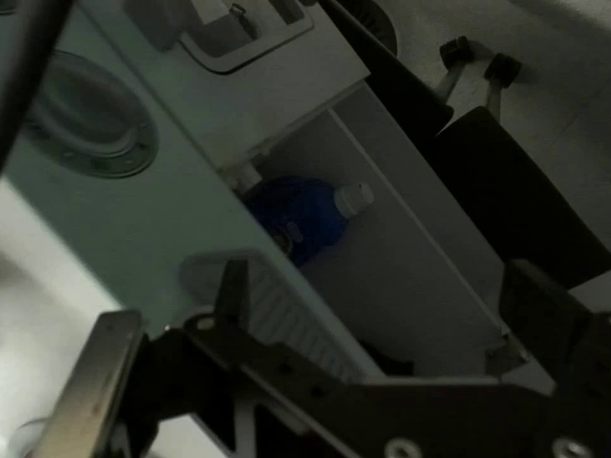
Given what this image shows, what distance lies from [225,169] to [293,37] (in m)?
0.189

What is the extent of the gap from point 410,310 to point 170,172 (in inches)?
10.91

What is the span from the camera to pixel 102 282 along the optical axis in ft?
0.469

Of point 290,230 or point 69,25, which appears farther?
point 290,230

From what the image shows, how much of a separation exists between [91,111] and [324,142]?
0.228 metres

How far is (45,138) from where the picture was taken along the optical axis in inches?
5.99

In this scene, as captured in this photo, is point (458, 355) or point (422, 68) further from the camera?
point (422, 68)

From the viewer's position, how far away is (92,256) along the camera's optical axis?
14.3 centimetres

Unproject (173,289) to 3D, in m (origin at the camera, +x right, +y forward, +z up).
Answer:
(-0.045, 0.157, -0.021)

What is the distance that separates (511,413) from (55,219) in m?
0.132

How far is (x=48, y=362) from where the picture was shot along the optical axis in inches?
6.87

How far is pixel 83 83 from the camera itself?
17.0 cm

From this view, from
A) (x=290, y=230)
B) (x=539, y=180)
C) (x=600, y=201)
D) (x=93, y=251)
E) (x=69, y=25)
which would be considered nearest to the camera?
(x=93, y=251)

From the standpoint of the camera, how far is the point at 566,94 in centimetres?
86.3

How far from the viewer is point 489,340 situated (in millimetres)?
382

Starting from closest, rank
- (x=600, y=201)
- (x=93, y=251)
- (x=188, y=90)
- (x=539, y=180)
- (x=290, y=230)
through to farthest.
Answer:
1. (x=93, y=251)
2. (x=188, y=90)
3. (x=290, y=230)
4. (x=539, y=180)
5. (x=600, y=201)

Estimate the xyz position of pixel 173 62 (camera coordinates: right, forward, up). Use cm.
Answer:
(-6.7, 23.3, 8.4)

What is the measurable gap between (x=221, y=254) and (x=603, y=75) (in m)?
0.895

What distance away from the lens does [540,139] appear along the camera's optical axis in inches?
35.79

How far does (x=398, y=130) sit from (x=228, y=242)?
1.005 feet

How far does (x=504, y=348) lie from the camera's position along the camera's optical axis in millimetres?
364

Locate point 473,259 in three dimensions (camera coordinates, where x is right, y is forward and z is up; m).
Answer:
(0.162, 0.457, -0.030)

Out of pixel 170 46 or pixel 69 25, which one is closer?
pixel 69 25
